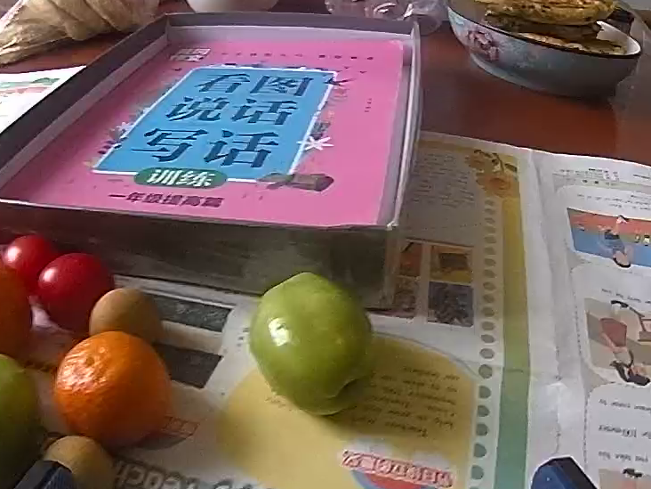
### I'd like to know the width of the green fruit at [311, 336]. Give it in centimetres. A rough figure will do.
about 4 cm

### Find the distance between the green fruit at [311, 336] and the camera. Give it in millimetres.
about 165 mm

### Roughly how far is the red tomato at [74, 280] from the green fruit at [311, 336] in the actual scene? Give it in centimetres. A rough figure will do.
about 10 cm

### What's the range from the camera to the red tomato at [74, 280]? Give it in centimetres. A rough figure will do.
about 20 cm

